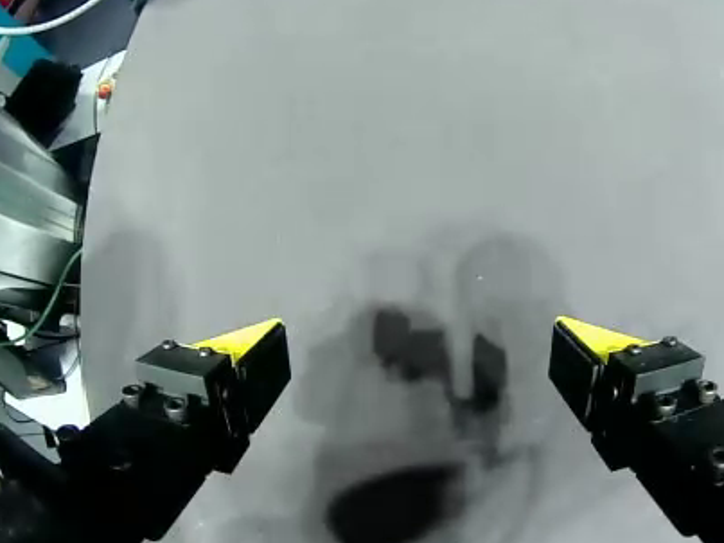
[request] For this image, determine the depth of point (453, 4). Give it in centimeters. Just the number.
[reply] 26.3
[request] Check: point (484, 301) nearer than 40 centimeters to camera? Answer yes or no.
[reply] Yes
[request] Distance, point (453, 4) to point (432, 333) (centimeters)? Just the number.
[reply] 27.2
[request] Is point (412, 304) more distant from the camera than 10 centimeters? Answer yes or no.
[reply] Yes
